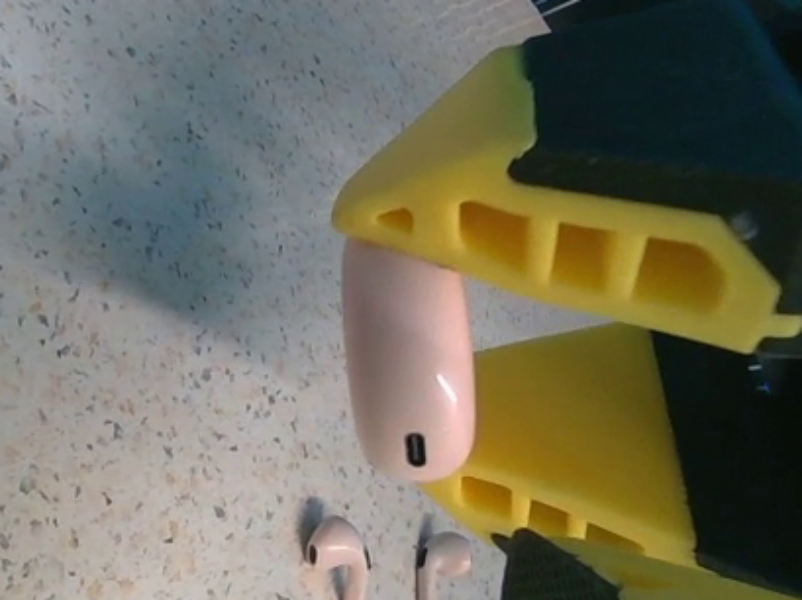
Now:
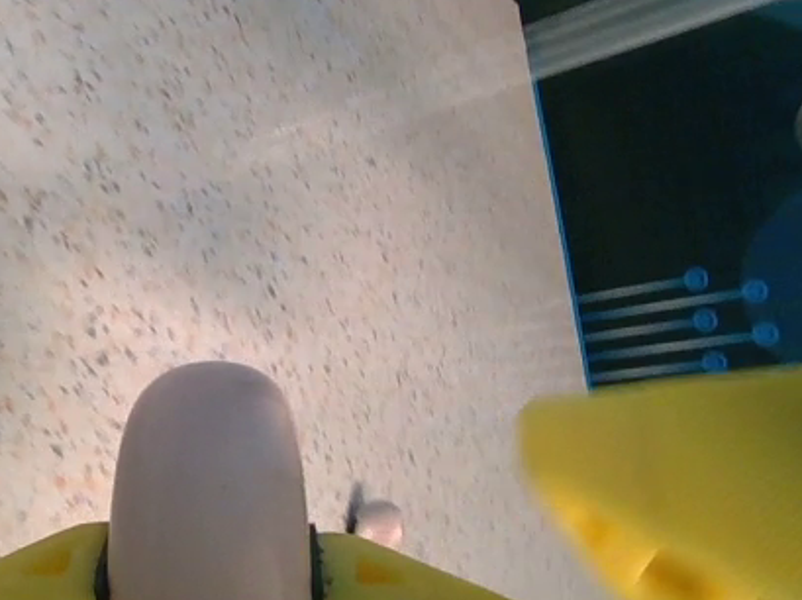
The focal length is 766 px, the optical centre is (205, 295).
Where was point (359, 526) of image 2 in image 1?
[429, 553]
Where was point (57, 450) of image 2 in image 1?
[169, 449]
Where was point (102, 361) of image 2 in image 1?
[206, 376]
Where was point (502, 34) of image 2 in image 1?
hidden
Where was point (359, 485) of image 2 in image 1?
[428, 515]
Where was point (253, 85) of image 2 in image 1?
[335, 139]
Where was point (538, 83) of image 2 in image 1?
hidden
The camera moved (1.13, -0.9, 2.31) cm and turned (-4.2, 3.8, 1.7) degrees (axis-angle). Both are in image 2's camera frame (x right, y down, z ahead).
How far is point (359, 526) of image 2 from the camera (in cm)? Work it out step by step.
Same point in image 1: (429, 553)
Lens distortion: small
Corrected for the turn = (429, 553) rotated by (4.2, -3.8, -1.7) degrees = (377, 482)
Disparity in y = 482 − 526 = -44 px
Pixels from centre = 482 − 295 = 187 px
Depth = (focal length × move down − pixels from centre × move ahead) ÷ disparity = (766 × (-0.9) − 187 × 2.31) ÷ (-44) = (-689.4 − 431.97) ÷ (-44) = -1121.37 ÷ (-44) = 25.5 cm
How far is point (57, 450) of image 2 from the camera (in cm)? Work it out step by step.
Same point in image 1: (169, 449)
Lens distortion: small
Corrected for the turn = (169, 449) rotated by (4.2, -3.8, -1.7) degrees = (122, 394)
Disparity in x = 122 − 57 = 65 px
Pixels from centre = 122 − 205 = -83 px
Depth = (focal length × move right − pixels from centre × move ahead) ÷ disparity = (766 × 1.13 − (-83) × 2.31) ÷ 65 = (865.58 − (-191.73)) ÷ 65 = 1057.31 ÷ 65 = 16.3 cm
